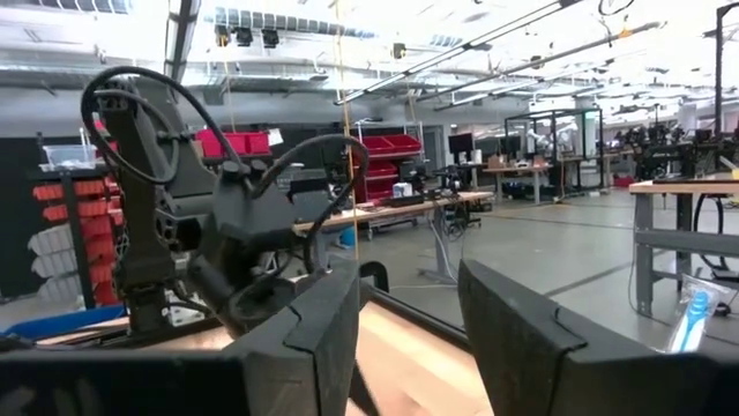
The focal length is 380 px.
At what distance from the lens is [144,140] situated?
39.2cm

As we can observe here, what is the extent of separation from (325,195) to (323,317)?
7.636 ft

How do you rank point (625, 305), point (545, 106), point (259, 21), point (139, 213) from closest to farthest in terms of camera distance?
point (139, 213) → point (625, 305) → point (259, 21) → point (545, 106)

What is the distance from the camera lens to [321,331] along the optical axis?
64 millimetres

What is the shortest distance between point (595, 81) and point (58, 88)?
23.362 ft

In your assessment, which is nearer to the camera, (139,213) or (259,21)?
(139,213)

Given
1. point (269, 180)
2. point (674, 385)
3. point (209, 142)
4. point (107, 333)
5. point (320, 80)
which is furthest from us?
point (320, 80)

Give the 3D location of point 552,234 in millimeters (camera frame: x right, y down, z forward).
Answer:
(2196, 295, 4498)

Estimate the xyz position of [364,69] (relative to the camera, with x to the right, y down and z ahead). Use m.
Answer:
(-0.097, -1.992, 5.313)

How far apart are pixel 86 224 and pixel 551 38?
18.174 ft

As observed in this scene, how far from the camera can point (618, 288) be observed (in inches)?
108.97

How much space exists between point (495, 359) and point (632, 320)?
2.763 metres

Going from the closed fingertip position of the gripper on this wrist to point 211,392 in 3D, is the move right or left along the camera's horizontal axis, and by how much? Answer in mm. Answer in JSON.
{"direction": "left", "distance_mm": 26}

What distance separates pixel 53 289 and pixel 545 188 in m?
6.136

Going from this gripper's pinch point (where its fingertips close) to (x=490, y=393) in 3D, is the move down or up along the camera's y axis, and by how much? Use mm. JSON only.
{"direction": "down", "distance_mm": 23}

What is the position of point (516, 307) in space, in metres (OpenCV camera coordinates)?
(0.029, 0.019, 0.073)

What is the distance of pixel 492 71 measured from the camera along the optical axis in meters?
5.482

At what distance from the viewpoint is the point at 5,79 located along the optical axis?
4.119 meters

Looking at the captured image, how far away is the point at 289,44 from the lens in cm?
474.3

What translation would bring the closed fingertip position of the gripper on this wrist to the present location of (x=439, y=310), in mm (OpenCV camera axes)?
(486, 713, 2603)

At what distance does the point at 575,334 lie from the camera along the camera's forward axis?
62 millimetres

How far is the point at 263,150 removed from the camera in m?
2.275

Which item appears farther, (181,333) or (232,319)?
(181,333)

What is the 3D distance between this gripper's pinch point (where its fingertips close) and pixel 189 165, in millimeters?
346

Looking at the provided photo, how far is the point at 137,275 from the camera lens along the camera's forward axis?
0.568 m

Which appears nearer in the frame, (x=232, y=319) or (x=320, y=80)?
(x=232, y=319)

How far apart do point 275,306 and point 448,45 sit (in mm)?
5525
